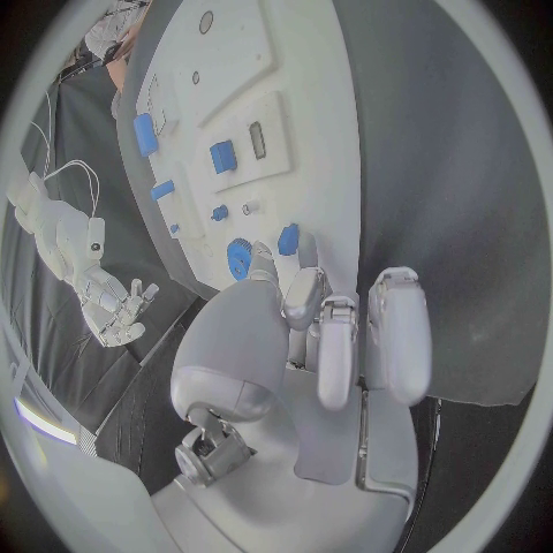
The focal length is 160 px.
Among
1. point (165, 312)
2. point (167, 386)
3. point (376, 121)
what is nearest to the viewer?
point (376, 121)

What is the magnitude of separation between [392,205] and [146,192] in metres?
0.564

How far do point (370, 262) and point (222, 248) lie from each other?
8.11 inches

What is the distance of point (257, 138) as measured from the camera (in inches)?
4.26

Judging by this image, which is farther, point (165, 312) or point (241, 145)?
point (165, 312)

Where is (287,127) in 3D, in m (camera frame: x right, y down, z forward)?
(0.007, -0.091, 0.097)

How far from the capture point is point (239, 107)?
10.5cm

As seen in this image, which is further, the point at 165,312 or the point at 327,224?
the point at 165,312

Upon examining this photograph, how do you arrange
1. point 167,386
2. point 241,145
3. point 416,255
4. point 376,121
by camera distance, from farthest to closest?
point 167,386
point 241,145
point 416,255
point 376,121

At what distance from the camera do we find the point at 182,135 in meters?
0.155

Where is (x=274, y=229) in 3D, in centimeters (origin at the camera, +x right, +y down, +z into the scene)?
(-0.4, -4.0, 16.0)

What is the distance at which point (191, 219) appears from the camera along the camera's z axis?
223 millimetres

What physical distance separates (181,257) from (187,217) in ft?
0.695

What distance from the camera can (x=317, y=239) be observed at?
138 millimetres

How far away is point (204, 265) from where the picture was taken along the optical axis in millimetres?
317

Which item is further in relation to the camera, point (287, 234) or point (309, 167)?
point (287, 234)

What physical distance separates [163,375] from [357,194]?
1098 mm

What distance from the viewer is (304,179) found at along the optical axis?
0.378ft

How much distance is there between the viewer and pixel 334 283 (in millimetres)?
152

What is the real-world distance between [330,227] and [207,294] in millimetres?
372

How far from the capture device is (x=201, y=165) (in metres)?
0.166

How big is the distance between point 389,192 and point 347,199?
0.033 m

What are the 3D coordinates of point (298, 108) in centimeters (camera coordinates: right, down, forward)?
(1.5, -9.7, 8.7)
